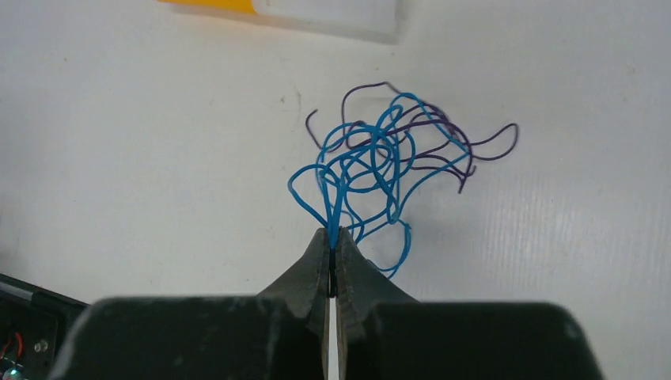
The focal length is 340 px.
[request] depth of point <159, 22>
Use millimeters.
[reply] 358 millimeters from the camera.
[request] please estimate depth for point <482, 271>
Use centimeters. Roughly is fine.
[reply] 24 centimeters.
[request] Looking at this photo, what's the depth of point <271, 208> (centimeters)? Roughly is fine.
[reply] Its depth is about 30 centimeters.
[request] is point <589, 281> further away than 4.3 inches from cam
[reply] yes
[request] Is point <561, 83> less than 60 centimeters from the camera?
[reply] yes
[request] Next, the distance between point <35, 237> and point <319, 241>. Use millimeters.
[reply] Best guess: 460 millimeters.
